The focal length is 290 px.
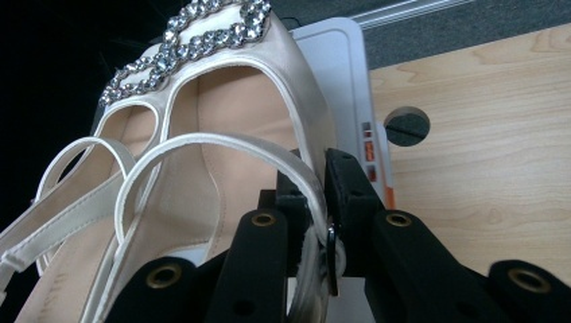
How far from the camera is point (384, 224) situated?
0.070m

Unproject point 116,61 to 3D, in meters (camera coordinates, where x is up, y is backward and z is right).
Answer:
(0.444, -1.290, -0.747)

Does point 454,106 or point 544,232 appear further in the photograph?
point 454,106

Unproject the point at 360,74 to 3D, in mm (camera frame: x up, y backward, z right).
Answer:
(55, -184, 47)

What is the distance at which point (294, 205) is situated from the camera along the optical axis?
0.264ft

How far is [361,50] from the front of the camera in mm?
189

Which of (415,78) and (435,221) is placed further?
(415,78)

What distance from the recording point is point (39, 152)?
1128 mm

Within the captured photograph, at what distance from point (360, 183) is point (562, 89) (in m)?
0.330

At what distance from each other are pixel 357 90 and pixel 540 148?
0.220 m

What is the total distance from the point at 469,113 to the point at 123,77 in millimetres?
326

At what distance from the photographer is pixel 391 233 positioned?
0.218 feet

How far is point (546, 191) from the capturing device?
263 millimetres

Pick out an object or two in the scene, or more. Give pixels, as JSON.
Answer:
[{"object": "rhinestone toe band", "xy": [189, 37]}, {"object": "cream strap", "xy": [217, 139]}]

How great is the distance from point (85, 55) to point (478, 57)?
1385 mm

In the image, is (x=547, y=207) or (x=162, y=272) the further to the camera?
(x=547, y=207)

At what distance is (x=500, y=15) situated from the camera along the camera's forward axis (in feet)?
3.108

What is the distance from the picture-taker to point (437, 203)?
0.968 feet
